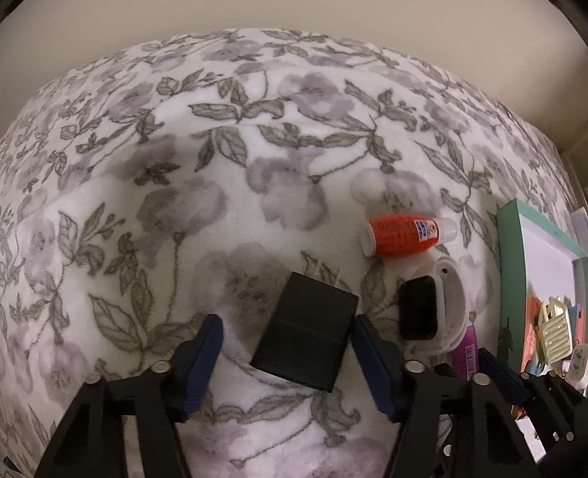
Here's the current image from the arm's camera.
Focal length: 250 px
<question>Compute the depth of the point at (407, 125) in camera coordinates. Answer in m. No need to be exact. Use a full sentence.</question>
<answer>From the viewpoint of this photo, the point at (407, 125) is 0.20 m away.</answer>
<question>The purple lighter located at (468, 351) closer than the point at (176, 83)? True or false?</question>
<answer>true</answer>
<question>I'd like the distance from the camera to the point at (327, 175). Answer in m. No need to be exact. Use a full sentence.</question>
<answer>The camera sees the point at (327, 175) at a depth of 0.17 m.</answer>
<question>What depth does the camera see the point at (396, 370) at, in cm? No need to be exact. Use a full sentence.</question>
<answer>From the lens, the point at (396, 370) is about 7 cm away.</answer>
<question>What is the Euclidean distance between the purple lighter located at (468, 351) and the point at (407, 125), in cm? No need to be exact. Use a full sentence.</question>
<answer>Between the purple lighter located at (468, 351) and the point at (407, 125), the distance is 20 cm.</answer>
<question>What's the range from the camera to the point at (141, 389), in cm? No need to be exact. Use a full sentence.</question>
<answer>In this image, the depth of the point at (141, 389) is roughly 6 cm.</answer>
